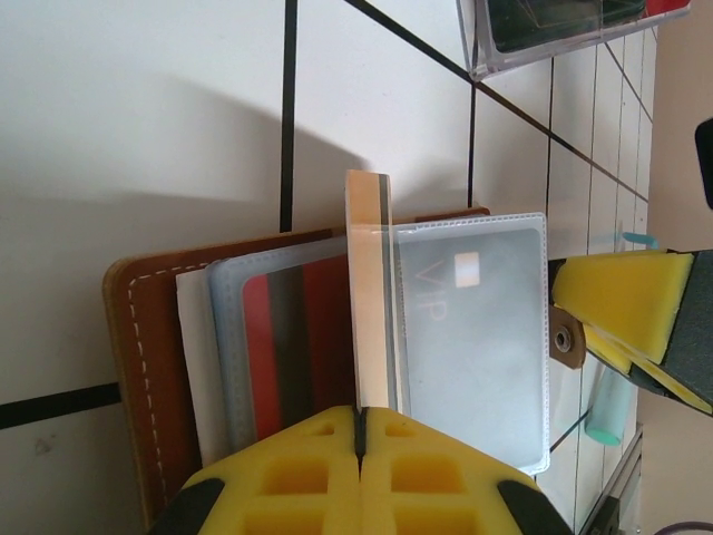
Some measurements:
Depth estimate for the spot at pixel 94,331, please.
7.9 cm.
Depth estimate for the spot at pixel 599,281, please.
15.0 cm.
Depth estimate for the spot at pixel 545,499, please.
5.8 cm.
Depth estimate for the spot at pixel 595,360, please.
36.8 cm.
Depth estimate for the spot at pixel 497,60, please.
17.5 cm.
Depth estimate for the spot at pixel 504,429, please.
14.2 cm.
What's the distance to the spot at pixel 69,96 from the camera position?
Estimated at 7.4 cm.
